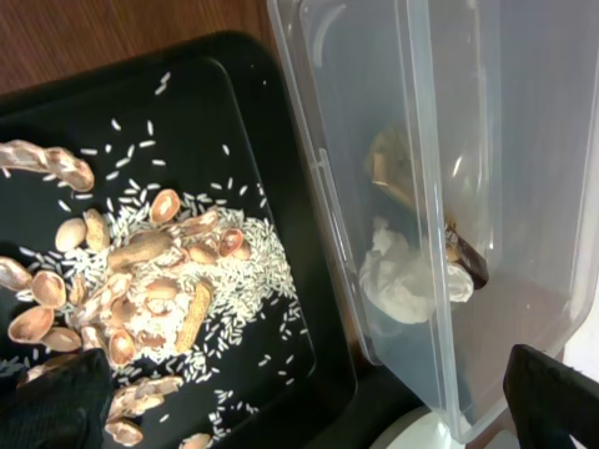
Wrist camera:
What distance separates the surface at (471, 379) from the camera? 31.8 centimetres
Could you estimate how far the surface at (501, 369) is from the camera? 32.2 centimetres
Find the depth of the surface at (547, 418). 7.9 centimetres
